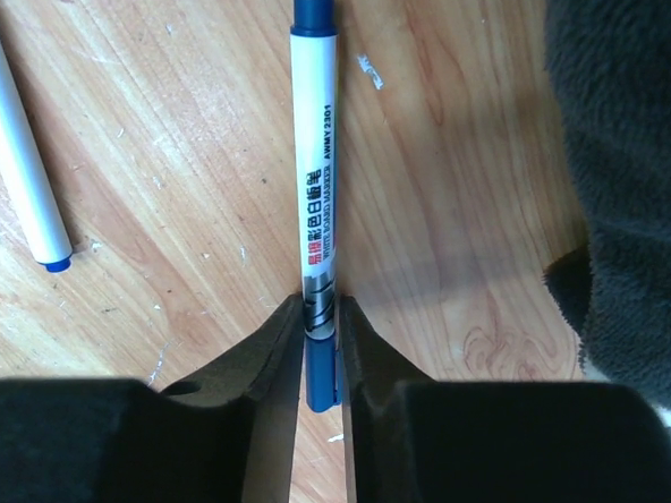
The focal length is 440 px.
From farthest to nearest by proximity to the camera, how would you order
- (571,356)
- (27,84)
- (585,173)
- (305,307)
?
1. (571,356)
2. (305,307)
3. (27,84)
4. (585,173)

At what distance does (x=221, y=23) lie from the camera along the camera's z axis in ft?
0.329

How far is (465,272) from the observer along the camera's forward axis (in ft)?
0.472

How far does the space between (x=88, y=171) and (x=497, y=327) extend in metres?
0.142

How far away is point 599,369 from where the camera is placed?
0.099 m

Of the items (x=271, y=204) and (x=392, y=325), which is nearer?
(x=271, y=204)

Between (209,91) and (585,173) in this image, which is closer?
(585,173)

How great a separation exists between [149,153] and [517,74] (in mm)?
97

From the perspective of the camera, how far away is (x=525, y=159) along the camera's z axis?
0.393ft

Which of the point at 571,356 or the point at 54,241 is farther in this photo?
the point at 571,356

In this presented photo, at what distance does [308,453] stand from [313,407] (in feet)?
0.183

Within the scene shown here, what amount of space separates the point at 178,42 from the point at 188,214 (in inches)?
1.89

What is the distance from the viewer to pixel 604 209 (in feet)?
0.225

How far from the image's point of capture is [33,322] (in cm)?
15.9

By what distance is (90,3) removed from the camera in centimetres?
9.8

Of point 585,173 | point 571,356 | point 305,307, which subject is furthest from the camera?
point 571,356

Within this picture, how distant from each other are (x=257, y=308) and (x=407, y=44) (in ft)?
0.316

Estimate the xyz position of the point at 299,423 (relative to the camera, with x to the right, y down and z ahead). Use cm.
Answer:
(-1.6, 7.6, 19.6)

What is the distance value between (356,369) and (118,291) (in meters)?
0.101

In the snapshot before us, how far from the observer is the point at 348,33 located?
0.333 feet

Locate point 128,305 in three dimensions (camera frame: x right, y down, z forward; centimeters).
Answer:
(-7.2, 1.9, 15.4)

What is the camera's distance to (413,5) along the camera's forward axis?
9.8 centimetres

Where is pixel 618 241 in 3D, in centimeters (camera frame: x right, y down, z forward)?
(5.0, -0.2, 7.6)
